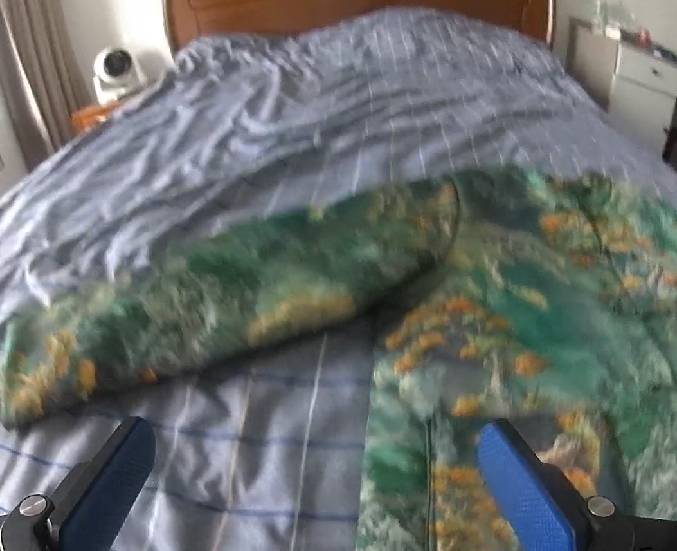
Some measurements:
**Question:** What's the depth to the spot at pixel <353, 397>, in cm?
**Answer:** 28.1

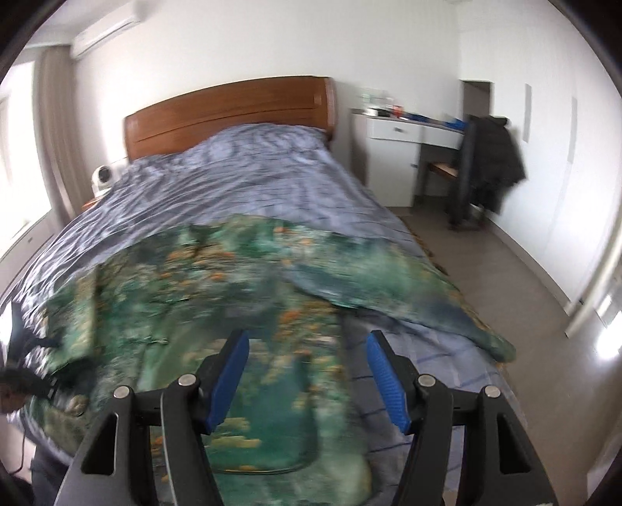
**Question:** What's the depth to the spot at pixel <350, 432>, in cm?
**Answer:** 19.2

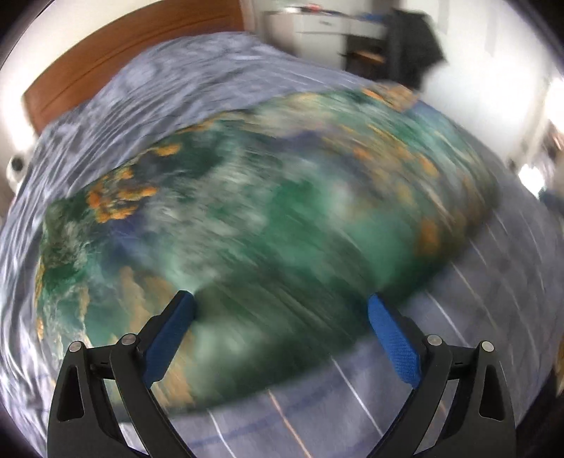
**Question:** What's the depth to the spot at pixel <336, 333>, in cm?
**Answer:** 11.3

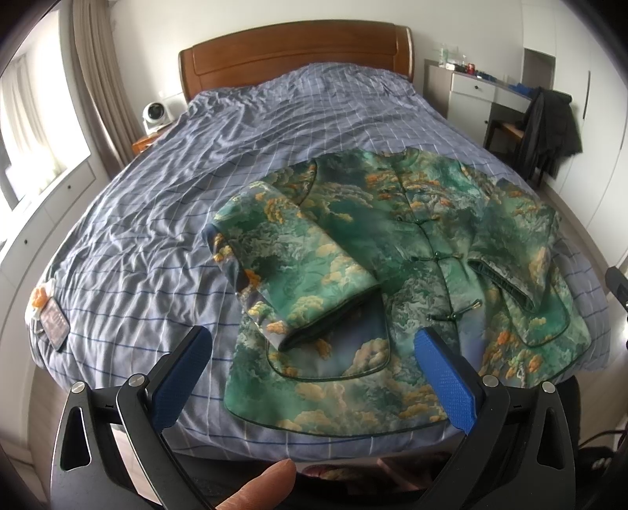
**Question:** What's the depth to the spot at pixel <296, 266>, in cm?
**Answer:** 31.4

